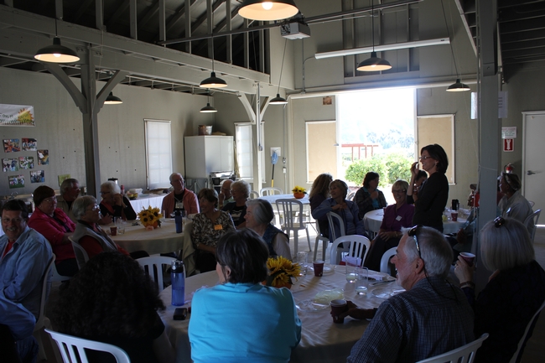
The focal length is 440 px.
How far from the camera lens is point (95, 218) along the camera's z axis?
3822mm

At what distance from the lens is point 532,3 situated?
5.27m

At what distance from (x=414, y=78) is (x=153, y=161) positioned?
6556 millimetres

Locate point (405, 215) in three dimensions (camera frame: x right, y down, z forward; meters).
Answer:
(1.46, 0.37, 4.81)

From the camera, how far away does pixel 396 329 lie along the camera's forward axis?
1.62 m

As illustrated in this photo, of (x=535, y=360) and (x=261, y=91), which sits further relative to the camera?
(x=261, y=91)

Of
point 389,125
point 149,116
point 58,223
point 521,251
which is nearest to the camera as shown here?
point 521,251

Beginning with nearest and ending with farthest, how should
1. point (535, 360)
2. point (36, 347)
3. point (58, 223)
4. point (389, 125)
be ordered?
point (36, 347) < point (535, 360) < point (58, 223) < point (389, 125)

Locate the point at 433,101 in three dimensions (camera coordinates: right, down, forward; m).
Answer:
(3.72, -1.85, 10.12)

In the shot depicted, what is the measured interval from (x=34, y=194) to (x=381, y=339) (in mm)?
4053

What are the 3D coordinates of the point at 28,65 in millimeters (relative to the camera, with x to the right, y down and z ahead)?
(-4497, -2136, 8062)

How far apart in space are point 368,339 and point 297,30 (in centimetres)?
591

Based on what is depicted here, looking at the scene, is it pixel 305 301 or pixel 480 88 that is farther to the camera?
pixel 480 88

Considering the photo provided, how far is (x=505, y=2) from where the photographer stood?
17.4 feet

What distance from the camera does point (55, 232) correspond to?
14.3 ft

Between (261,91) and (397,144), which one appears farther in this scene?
(397,144)

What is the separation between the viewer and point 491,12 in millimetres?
3705

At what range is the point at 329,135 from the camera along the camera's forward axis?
11.5m

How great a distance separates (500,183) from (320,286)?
386 centimetres

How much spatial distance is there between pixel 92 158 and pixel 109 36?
5.95 feet

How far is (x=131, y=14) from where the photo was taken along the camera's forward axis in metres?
7.07

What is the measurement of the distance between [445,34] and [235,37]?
5220 millimetres

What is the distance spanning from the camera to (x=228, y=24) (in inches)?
366
